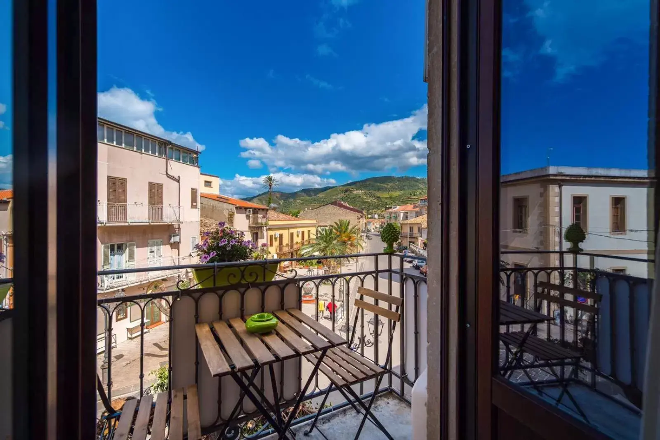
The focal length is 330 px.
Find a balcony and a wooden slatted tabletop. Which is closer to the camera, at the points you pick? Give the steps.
Balcony: pixel (292, 372), depth ≈ 200.5 cm
Wooden slatted tabletop: pixel (263, 347), depth ≈ 164.0 cm
Compare the depths: 164.0 < 200.5
Closer: wooden slatted tabletop
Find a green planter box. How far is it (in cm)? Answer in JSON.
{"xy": [234, 275], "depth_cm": 185.3}
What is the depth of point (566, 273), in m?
1.236
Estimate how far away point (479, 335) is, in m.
1.317
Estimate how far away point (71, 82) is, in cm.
119.9
